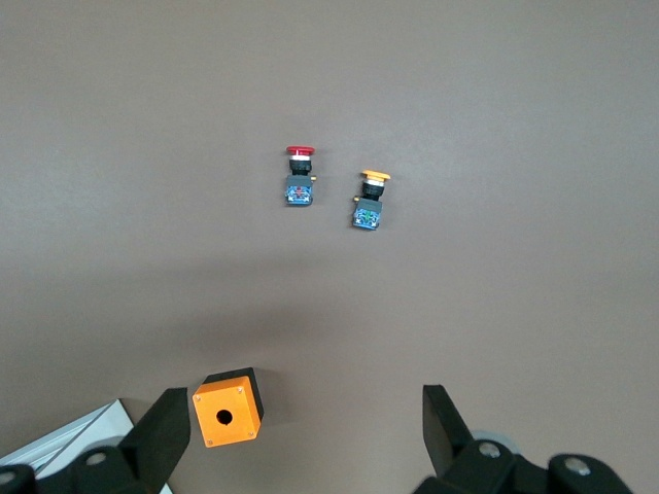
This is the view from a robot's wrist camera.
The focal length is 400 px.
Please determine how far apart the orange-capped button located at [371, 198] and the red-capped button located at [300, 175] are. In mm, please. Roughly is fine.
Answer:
~101 mm
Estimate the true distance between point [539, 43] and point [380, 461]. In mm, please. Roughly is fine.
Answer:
~642 mm
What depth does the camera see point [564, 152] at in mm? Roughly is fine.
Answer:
~548 mm
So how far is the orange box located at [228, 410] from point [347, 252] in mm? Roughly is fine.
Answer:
~269 mm
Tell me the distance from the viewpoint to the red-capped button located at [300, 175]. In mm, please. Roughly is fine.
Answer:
~538 mm
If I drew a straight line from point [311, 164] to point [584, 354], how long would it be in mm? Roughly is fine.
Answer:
~485 mm
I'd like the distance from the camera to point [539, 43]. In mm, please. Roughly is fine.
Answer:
~532 mm
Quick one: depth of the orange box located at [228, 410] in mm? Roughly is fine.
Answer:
~534 mm
